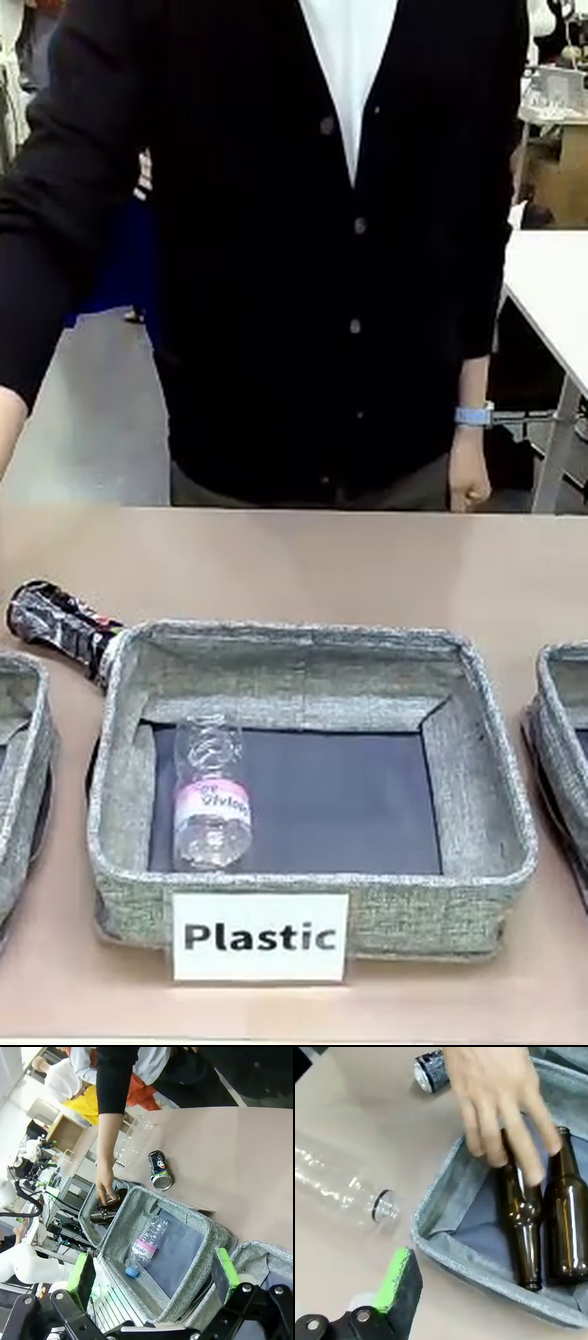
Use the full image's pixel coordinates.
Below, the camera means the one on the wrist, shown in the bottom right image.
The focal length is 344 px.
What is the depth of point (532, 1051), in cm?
50.3
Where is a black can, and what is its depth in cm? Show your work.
Pixel: (431, 1073)
Edge pixels: (425, 1054), (435, 1093)
Size in pixels = √((435 − 425)² + (1093 − 1054)²) = 40 px
Real size ≈ 6.1 cm
Distance from the camera = focal length × real size / size in pixels = 344 × 6.1 / 40 = 52.5 cm
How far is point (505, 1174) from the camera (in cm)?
40.1
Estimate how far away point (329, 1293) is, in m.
0.389
